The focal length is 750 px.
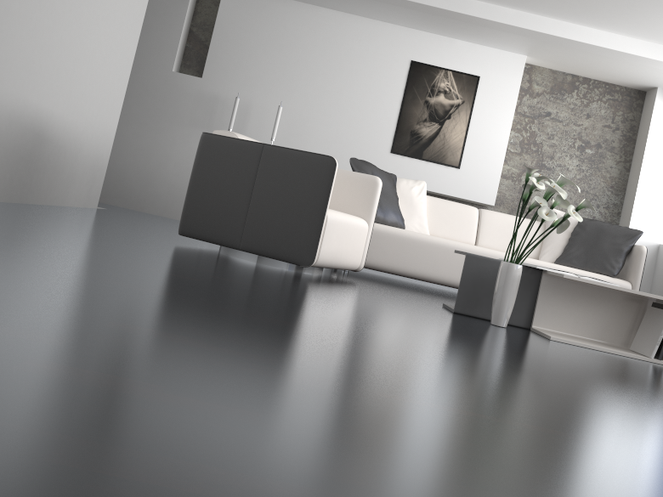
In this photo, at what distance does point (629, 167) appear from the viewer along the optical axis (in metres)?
8.04

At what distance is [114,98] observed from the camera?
6.03 meters

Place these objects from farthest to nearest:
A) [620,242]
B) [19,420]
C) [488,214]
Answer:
[488,214] → [620,242] → [19,420]

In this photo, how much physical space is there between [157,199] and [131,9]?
231 cm

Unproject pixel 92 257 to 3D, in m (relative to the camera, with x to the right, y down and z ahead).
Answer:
(-0.84, 0.03, 2.66)

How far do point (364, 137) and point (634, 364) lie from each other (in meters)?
4.85

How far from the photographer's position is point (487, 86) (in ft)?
25.3

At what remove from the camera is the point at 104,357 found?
50.1 inches

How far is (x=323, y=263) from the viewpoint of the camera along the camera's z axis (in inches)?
162

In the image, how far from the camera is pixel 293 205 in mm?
4054

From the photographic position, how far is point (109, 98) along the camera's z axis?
19.4 ft

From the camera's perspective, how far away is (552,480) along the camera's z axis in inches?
44.5

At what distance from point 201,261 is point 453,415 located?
228 centimetres

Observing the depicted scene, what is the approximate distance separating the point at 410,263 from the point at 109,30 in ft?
9.21

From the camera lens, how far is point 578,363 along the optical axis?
280cm

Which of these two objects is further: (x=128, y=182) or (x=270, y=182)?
(x=128, y=182)

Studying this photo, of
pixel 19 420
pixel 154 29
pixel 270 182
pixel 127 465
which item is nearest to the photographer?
pixel 127 465

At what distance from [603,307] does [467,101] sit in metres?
4.31

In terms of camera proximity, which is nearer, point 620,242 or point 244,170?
point 244,170

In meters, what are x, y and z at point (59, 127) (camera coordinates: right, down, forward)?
(-1.82, -0.82, 5.05)

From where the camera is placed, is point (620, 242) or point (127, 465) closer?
point (127, 465)

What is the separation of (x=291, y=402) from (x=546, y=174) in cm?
727

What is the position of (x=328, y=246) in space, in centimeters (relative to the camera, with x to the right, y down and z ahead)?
(-2, -1, 412)
